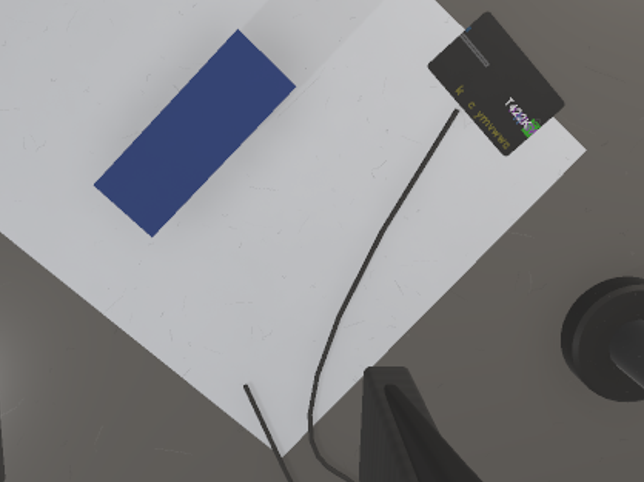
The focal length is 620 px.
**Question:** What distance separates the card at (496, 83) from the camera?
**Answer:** Approximately 43.0 cm.

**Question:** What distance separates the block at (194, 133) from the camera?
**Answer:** Approximately 35.7 cm.

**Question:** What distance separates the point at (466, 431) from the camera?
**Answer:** Approximately 50.0 cm.

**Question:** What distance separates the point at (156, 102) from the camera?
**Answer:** Approximately 40.8 cm.

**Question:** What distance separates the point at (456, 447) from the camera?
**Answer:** Approximately 50.3 cm.

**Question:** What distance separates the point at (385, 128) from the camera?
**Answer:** Approximately 43.0 cm.

